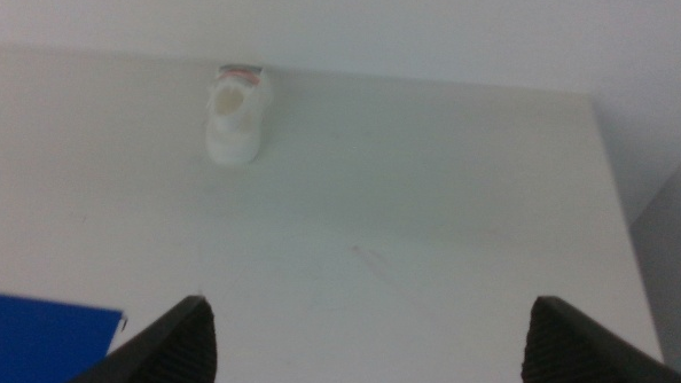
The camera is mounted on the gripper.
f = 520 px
Input: Which is further into the scene, point (x=407, y=69) or point (x=389, y=200)?
Output: point (x=407, y=69)
Input: distance point (x=638, y=157) and point (x=671, y=9)
Output: approx. 21.4 cm
Input: does point (x=638, y=157) sit further than 40 cm away from the lens
Output: yes
Input: Can you tell me whether point (x=533, y=93) or point (x=671, y=9) is closer to the camera?
Output: point (x=671, y=9)
Input: Tell me if point (x=545, y=156) is nearer to the camera than 100 cm.
Output: yes
Input: Give the 3D distance separating point (x=389, y=200) and point (x=533, y=93).
Output: approx. 21.7 cm
Input: Camera-to-point (x=154, y=70) range?
Output: approx. 55.6 cm
